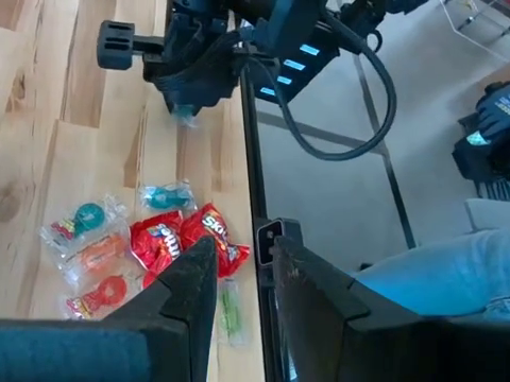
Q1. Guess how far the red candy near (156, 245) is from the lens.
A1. 326 millimetres

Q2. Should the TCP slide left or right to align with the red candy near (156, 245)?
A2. Left

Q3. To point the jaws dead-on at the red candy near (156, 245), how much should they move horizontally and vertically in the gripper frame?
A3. 68 millimetres to the left; 102 millimetres down

